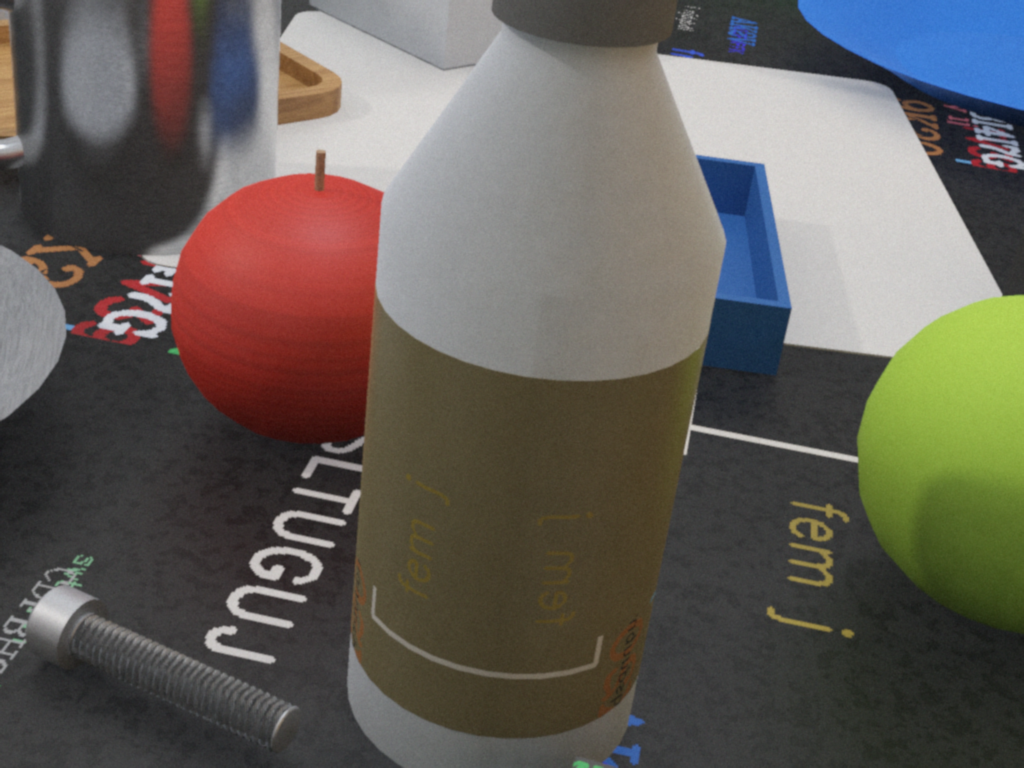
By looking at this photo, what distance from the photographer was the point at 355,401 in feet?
1.169

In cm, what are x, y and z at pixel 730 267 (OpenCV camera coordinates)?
(7.6, -4.1, 50.4)

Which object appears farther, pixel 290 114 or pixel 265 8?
pixel 290 114

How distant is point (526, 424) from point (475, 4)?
17.76 inches

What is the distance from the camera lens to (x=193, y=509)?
1.162 ft

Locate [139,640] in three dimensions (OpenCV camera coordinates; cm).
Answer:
(-7.6, 5.2, 29.4)

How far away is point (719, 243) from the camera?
24.9cm

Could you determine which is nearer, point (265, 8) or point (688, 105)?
point (265, 8)

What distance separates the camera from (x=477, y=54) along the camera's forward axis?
0.670m

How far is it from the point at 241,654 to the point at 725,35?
0.546m

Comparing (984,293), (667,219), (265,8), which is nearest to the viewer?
(667,219)

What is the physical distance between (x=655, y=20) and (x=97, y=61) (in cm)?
25.8

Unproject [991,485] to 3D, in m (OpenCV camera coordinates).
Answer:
(0.103, 0.022, 0.309)

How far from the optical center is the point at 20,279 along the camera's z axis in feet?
1.324

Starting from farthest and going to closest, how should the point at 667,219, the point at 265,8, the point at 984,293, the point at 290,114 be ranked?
the point at 290,114
the point at 984,293
the point at 265,8
the point at 667,219

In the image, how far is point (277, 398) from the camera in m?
0.352

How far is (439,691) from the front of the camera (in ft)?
0.900

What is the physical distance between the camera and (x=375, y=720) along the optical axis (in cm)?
29.0

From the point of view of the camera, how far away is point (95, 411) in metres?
0.387

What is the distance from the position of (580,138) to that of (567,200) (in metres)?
0.010

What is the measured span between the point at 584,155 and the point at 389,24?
47.5cm

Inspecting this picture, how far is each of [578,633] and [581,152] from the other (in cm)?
9.2

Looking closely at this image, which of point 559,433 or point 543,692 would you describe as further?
point 543,692
